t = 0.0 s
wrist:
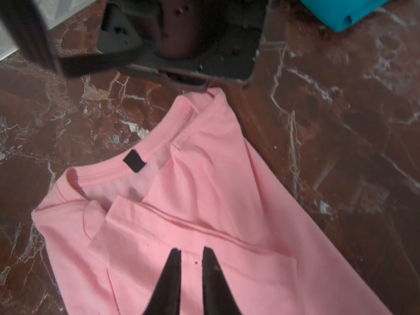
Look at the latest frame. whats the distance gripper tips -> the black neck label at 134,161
Estimated at 126mm.
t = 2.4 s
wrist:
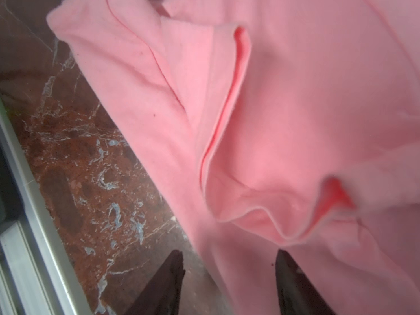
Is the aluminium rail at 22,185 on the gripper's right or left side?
Left.
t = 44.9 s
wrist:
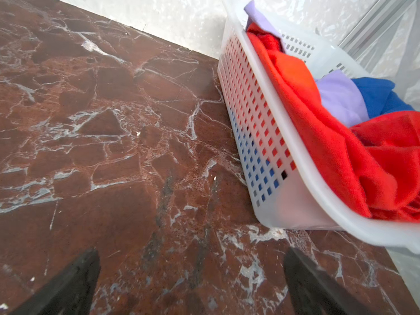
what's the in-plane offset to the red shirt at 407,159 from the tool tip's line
135mm right and 30mm up, then it's aligned.
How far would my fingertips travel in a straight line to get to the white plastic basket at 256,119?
I'd put it at 145mm.
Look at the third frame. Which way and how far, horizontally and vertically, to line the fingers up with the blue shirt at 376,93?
You'd go 289mm right and 28mm up.
